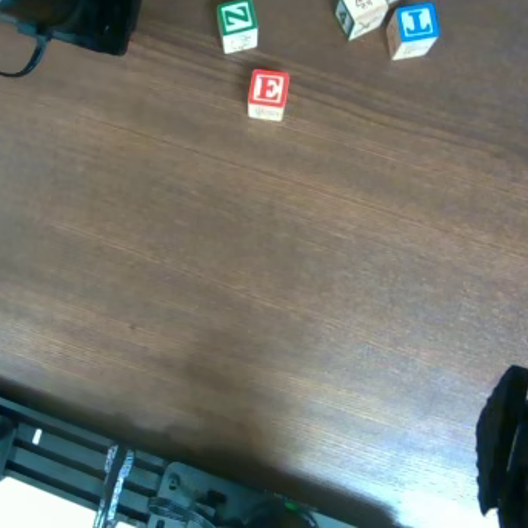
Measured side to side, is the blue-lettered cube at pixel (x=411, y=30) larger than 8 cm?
No
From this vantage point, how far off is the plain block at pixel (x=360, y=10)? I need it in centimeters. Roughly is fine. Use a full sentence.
The estimated depth of the plain block at pixel (x=360, y=10) from the camera is 41 cm.
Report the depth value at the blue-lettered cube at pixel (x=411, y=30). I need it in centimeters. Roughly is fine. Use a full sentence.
Along the camera's viewing axis, the blue-lettered cube at pixel (x=411, y=30) is 41 cm out.
